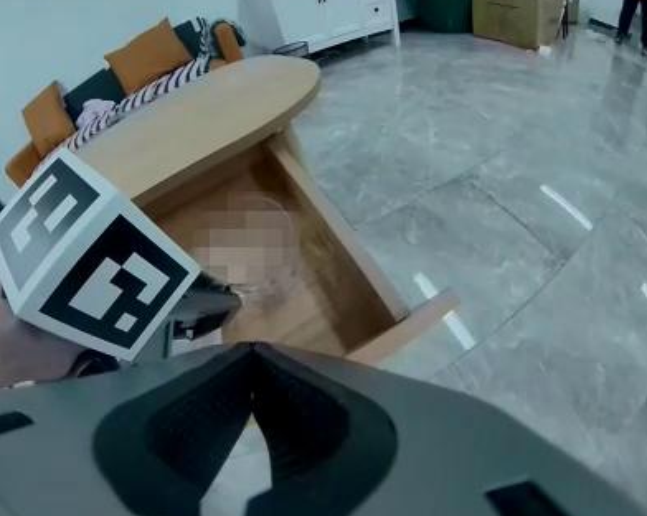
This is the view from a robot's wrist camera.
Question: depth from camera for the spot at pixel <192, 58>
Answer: Around 121 cm.

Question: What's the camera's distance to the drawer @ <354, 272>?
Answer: Around 25 cm.

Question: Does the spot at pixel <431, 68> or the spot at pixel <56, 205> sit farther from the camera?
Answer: The spot at pixel <431, 68>.

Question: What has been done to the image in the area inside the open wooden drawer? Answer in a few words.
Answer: It has been pixelated

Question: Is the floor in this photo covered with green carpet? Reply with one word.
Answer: No

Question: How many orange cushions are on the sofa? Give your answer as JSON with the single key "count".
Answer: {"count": 2}

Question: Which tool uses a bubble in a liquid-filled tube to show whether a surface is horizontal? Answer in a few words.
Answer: A spirit level

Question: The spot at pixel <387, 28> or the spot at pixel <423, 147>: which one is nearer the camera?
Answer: The spot at pixel <423, 147>.

